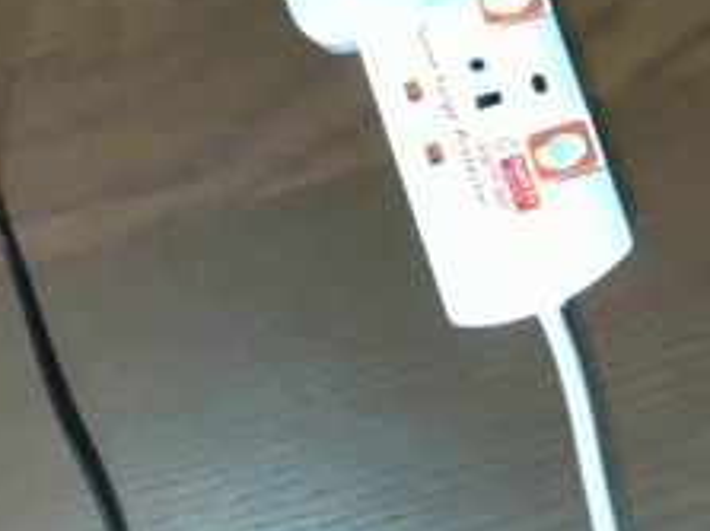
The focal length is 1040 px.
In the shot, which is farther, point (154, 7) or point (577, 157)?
point (154, 7)

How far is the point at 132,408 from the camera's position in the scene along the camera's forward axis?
15.27 inches

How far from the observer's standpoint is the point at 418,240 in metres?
0.372

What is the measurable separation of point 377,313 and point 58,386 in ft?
0.408

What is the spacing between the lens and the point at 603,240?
13.70 inches

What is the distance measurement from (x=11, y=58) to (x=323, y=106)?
4.88 inches

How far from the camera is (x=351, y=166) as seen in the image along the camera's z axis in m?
0.373

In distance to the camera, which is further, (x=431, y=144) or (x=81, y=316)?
(x=81, y=316)

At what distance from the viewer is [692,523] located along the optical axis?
36.9 centimetres

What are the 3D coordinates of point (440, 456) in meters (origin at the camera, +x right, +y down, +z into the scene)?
(0.029, 0.066, 0.376)

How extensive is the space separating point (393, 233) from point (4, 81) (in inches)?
6.33

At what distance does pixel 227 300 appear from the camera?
381 mm

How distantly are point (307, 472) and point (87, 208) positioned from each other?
12.7 cm

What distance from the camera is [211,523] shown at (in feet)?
1.271

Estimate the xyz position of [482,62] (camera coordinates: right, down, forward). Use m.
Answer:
(0.041, -0.067, 0.342)

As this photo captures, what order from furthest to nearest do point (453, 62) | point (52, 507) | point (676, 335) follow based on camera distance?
point (52, 507), point (676, 335), point (453, 62)

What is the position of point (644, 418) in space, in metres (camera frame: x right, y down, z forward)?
(0.096, 0.051, 0.368)

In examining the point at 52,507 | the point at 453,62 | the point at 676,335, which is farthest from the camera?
the point at 52,507

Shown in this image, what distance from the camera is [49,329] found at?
38.9cm

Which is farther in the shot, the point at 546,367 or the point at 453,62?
the point at 546,367

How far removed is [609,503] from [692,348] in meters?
0.060

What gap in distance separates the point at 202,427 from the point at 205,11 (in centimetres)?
15.5

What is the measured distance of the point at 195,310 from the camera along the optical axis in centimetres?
38.3
